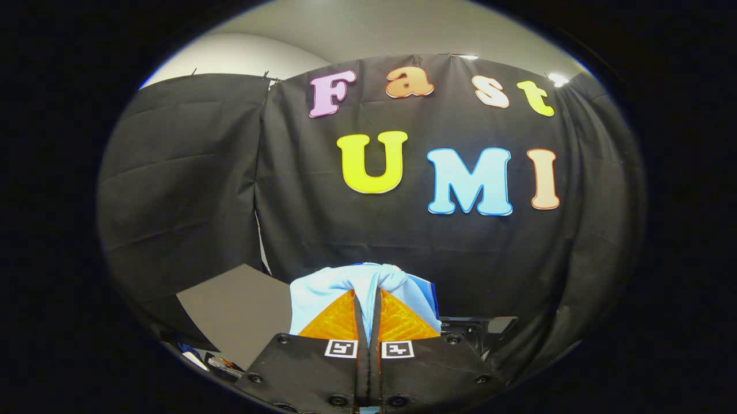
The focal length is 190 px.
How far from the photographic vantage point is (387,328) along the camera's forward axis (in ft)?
0.276

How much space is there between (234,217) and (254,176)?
28.8 cm

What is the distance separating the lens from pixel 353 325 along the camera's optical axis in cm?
8.7

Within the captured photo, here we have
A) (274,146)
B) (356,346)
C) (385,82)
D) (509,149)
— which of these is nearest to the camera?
(356,346)

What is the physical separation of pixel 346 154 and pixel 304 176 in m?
0.242

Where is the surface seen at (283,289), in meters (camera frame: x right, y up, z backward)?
(-0.230, -0.219, -0.407)

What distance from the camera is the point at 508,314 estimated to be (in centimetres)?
67.0

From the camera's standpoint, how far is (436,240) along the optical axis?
766 mm

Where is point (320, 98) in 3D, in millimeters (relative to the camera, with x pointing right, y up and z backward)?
(-284, 717, -800)

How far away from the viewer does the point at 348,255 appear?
2.963ft

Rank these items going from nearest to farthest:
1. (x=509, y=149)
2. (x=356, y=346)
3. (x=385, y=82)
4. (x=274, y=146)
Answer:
(x=356, y=346) < (x=509, y=149) < (x=385, y=82) < (x=274, y=146)

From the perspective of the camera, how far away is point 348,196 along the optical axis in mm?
866

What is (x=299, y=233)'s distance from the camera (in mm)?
916

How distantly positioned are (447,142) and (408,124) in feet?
0.646

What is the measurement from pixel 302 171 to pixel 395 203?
49.0 centimetres

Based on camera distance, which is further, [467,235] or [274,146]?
[274,146]

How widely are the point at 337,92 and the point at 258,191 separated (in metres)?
0.746

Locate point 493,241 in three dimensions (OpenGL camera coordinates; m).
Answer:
(0.500, -0.127, -0.672)

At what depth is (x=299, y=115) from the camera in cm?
82.8

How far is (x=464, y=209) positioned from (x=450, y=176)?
6.54 inches

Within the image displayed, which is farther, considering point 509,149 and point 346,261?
point 346,261

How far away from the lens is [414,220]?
0.796 m

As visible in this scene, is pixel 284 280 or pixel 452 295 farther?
pixel 284 280
